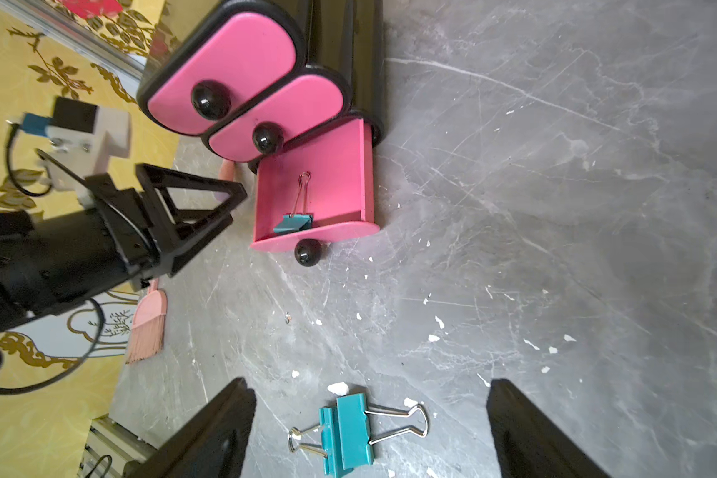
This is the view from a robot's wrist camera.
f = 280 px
For pointing at the round knob at (x=211, y=95), the required shift in the wrist image is up.
Aiming the tool tip at the blue binder clip at (x=347, y=442) without moving forward requires 1.7 cm left and 17.4 cm down.
In the left-right direction, the round knob at (x=211, y=95) is displaced from the claw by 13.1 cm left.
Moving straight along its axis, the tool tip reaches the level of the round knob at (x=211, y=95) after 19.5 cm.
